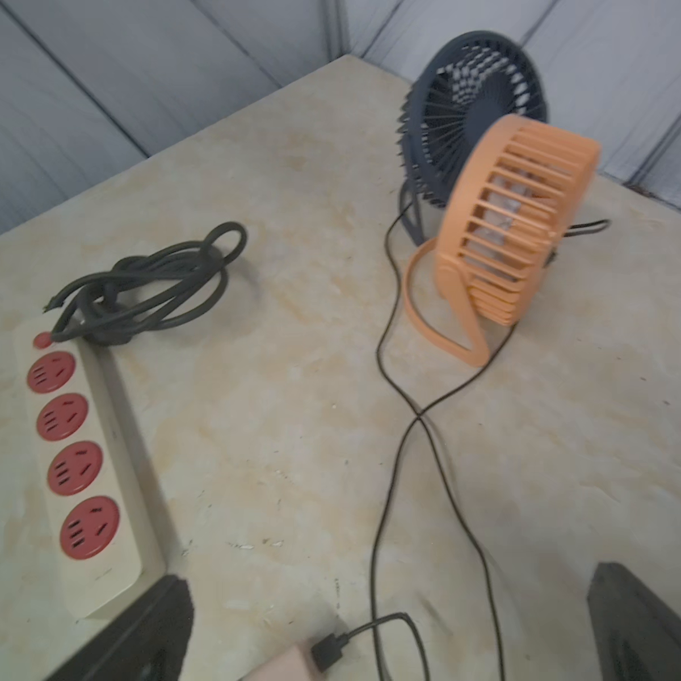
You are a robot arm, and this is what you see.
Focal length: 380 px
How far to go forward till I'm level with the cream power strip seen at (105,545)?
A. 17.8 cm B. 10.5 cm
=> B
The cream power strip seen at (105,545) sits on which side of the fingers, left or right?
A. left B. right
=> A
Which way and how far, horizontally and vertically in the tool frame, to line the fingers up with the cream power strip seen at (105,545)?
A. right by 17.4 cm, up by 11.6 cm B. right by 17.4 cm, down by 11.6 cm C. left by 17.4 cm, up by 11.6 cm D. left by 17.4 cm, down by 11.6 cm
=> D
